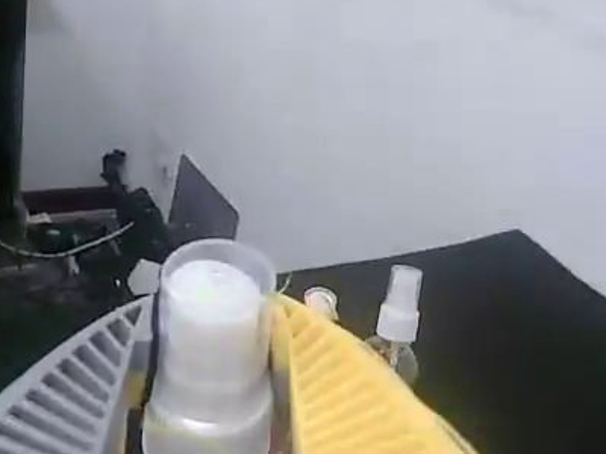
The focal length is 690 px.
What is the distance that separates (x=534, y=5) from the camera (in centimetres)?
69.9

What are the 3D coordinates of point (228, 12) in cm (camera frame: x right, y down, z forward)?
(-13.2, -37.8, 119.2)

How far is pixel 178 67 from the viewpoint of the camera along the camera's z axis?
4.514 ft

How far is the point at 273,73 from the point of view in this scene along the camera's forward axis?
1.097 meters

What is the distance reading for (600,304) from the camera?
2.316 feet

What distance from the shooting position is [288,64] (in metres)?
1.061

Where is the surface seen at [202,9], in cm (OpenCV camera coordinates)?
(-18.8, -40.8, 126.3)

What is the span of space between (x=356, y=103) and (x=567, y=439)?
1.754 ft

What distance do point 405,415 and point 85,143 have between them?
5.347 ft

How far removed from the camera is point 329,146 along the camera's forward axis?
3.296 ft

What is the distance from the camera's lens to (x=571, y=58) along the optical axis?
67.4 centimetres

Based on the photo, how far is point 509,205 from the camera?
2.498ft

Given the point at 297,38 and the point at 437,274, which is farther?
the point at 297,38

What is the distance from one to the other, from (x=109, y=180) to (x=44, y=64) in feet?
1.053

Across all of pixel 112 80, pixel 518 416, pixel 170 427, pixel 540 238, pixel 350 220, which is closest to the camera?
pixel 170 427

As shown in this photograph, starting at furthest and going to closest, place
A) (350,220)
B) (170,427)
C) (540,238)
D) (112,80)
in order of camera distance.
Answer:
(112,80)
(350,220)
(540,238)
(170,427)

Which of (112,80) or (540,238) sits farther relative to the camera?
(112,80)

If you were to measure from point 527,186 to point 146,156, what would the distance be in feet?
3.361

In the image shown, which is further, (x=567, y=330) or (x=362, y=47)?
(x=362, y=47)

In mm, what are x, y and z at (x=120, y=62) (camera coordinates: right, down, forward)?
(-417, -376, 1533)

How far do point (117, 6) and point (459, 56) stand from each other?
947mm

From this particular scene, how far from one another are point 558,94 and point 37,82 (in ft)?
3.965

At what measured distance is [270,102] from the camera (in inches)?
43.94
